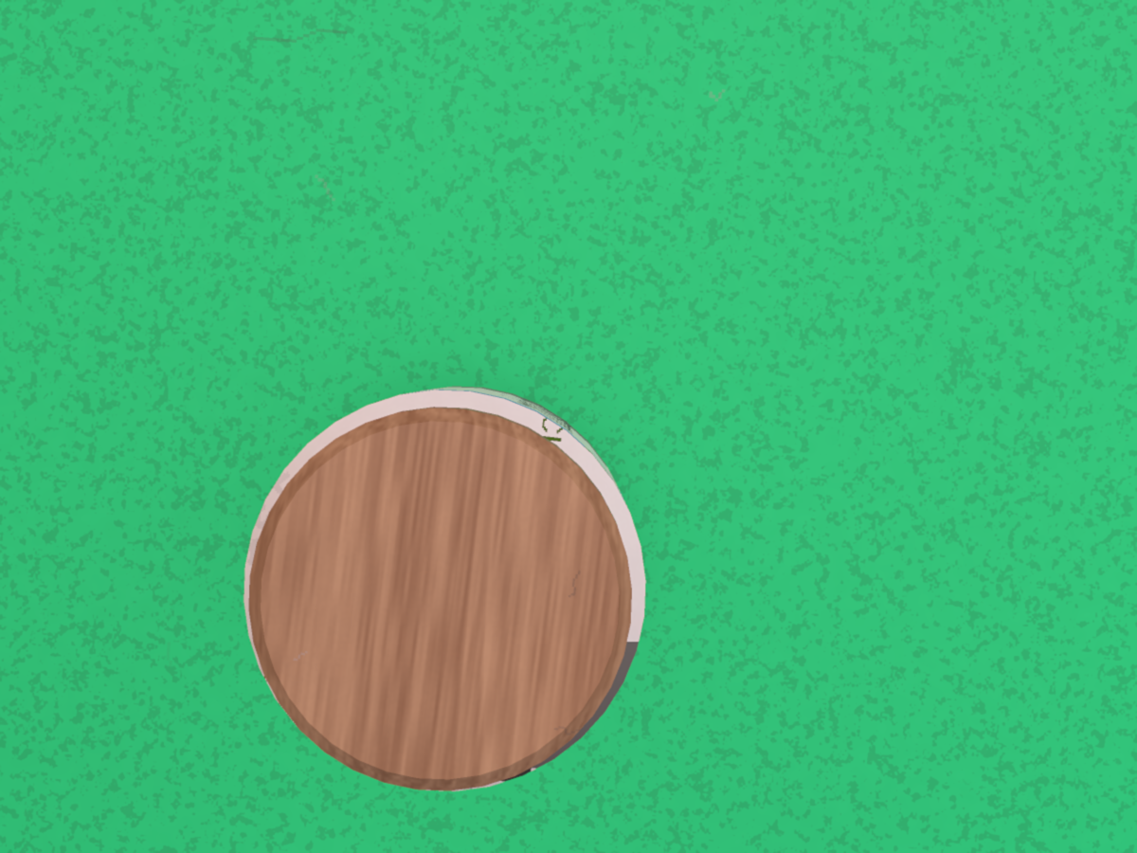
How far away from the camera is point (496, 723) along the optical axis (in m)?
0.471

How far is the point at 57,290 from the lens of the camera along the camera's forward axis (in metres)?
0.582

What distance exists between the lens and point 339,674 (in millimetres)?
470

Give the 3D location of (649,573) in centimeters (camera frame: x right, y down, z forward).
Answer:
(1.5, 2.7, 58.3)

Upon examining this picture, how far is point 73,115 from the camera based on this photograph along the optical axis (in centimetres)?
58.1

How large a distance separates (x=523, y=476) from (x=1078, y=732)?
0.528 ft

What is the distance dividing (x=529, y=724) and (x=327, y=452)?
5.1 cm

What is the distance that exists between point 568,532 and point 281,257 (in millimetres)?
133

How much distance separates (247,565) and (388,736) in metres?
0.039

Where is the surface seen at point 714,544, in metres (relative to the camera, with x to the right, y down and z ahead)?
(0.027, 0.022, 0.583)

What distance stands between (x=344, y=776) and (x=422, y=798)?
0.049 feet

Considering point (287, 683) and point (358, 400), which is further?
point (358, 400)

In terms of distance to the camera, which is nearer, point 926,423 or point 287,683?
point 287,683

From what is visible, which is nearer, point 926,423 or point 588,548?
point 588,548

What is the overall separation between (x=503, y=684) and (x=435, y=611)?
0.59 inches

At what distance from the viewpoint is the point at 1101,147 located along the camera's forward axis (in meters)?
0.582

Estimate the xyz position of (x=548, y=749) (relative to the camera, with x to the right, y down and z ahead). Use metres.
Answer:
(-0.003, 0.049, 0.471)

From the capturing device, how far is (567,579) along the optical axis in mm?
470

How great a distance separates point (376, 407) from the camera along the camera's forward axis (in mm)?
489

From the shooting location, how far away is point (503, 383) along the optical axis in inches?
22.93

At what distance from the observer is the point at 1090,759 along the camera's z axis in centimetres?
58.4
